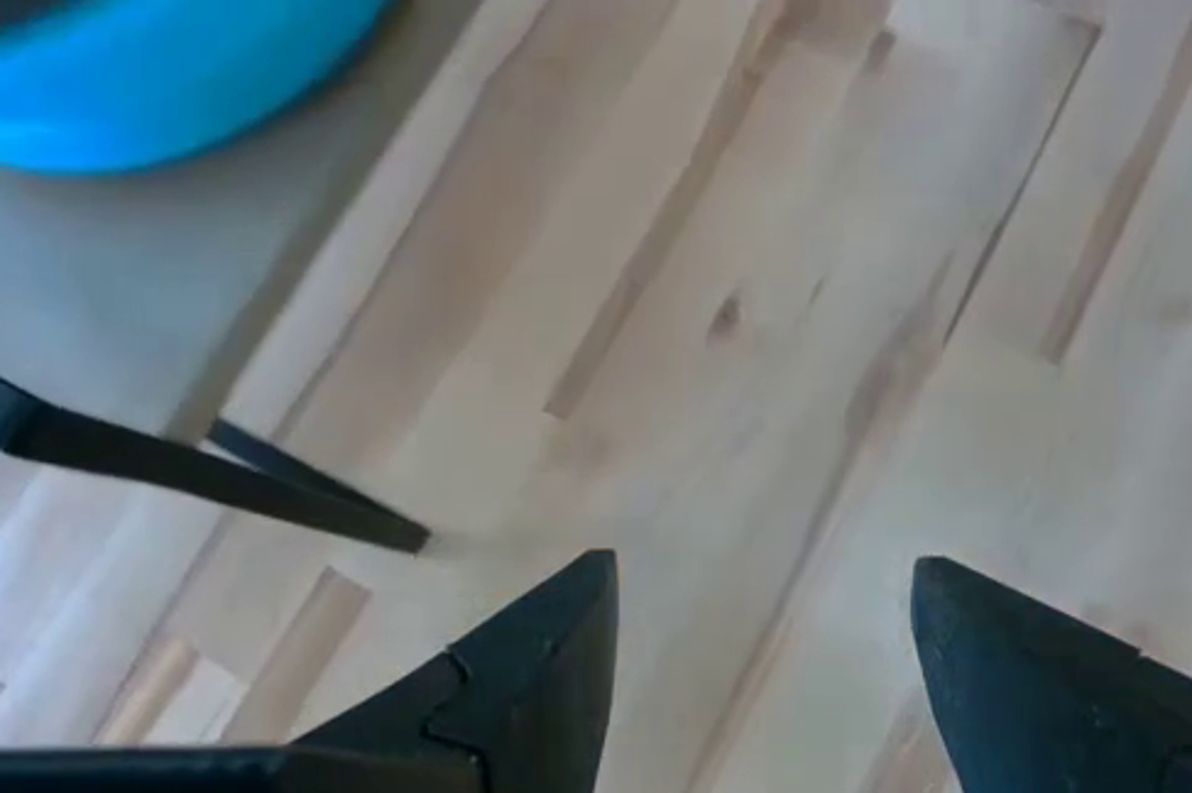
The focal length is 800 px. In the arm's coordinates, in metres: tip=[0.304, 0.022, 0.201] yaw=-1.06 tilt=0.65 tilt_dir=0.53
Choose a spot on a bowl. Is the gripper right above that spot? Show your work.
Bowl: pixel (138, 69)
Spot straight below the gripper: (729, 653)
Offset right in the image ≈ -0.112 m
Offset up in the image ≈ 0.094 m
Image right, in the arm's axes = (cos(yaw), sin(yaw)) = (cos(-1.06), sin(-1.06)) = (0.489, -0.872)
Image up, in the arm's axes = (-sin(yaw), cos(yaw)) = (0.872, 0.489)
Move = offset right * image right + offset up * image up = -0.112 * (0.489, -0.872) + 0.094 * (0.872, 0.489) = (0.027, 0.144) m
Goal = tip + move = (0.304, 0.022) + (0.027, 0.144) = (0.331, 0.166) m
Distance to move = sqrt(0.027^2 + 0.144^2) = 0.147 m
Lined up (within 0.02 m)? 0.147 >= 0.02, so no
